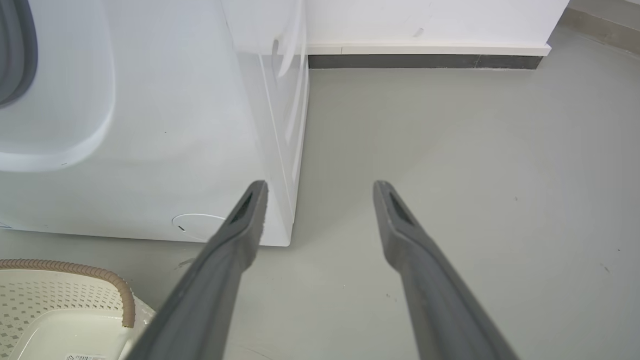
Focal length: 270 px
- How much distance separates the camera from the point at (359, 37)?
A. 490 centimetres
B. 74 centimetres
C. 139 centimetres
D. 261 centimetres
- B
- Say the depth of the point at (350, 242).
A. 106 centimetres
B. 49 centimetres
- B
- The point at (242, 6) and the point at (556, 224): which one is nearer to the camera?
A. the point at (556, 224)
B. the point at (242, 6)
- B
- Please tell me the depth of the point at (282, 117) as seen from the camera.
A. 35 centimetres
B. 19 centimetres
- A
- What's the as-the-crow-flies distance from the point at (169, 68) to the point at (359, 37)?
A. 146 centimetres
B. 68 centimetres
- B
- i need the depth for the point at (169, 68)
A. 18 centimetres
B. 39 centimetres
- A
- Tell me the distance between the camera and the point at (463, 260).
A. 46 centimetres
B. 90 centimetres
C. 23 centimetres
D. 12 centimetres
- A
